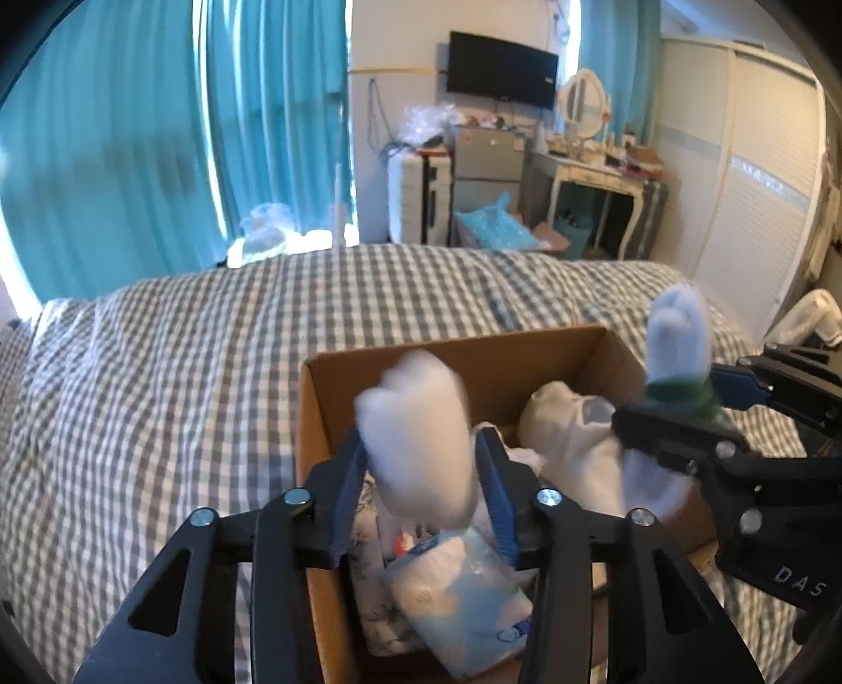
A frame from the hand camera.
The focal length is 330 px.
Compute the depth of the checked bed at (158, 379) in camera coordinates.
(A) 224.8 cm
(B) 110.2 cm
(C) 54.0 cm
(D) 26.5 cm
(D)

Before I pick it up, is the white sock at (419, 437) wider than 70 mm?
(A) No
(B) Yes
(A)

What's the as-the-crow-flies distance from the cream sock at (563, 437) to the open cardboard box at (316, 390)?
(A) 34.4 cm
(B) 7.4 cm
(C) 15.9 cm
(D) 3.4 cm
(C)

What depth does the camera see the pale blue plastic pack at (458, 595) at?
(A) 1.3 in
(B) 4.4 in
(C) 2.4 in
(B)

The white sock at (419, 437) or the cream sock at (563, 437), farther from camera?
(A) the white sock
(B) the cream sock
(B)

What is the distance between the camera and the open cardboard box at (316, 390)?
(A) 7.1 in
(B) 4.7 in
(A)

